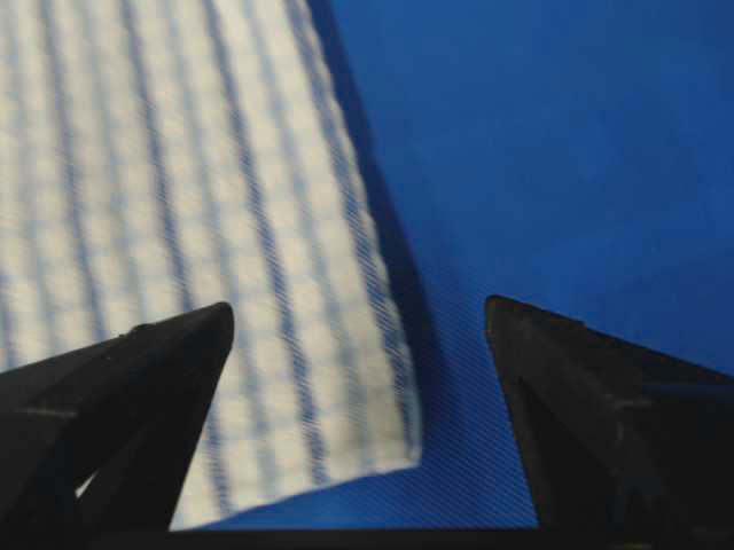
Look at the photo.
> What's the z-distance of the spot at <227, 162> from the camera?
223 mm
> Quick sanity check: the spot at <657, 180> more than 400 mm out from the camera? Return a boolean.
false
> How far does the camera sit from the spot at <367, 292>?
207 mm
